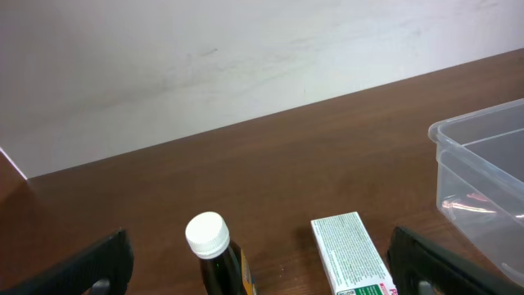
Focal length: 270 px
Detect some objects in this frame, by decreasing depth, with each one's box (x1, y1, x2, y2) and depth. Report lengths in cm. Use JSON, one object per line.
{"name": "clear plastic container", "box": [429, 99, 524, 286], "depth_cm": 27.4}
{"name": "white green box", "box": [311, 212, 397, 295], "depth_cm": 23.7}
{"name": "brown bottle", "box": [186, 212, 256, 295], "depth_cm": 18.4}

